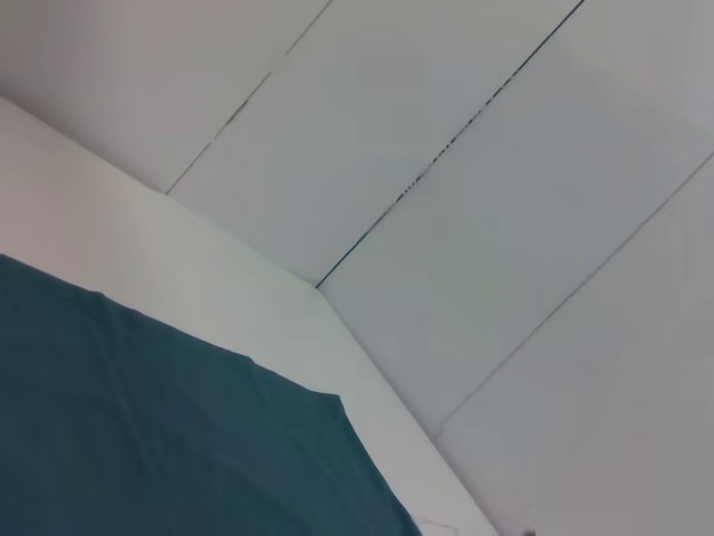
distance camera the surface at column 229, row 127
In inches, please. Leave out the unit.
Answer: 40.7
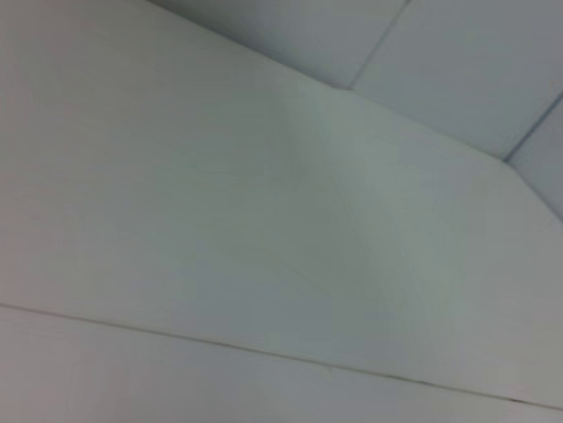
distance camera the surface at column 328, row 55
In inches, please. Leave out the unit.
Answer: 38.2
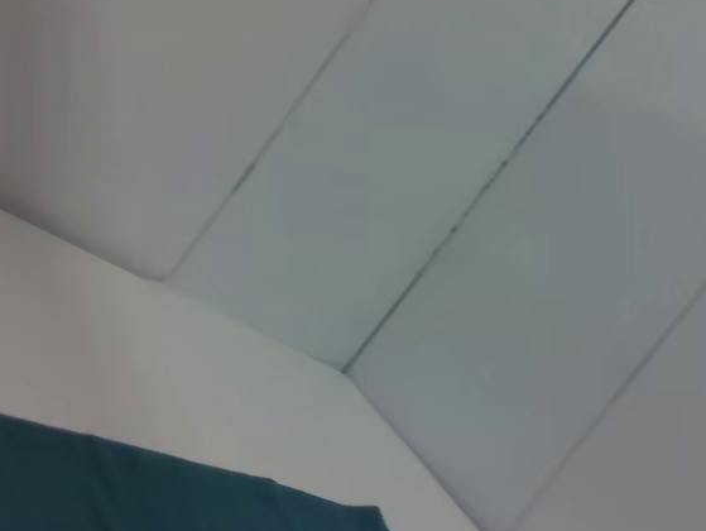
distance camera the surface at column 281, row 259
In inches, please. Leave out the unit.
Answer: 44.2
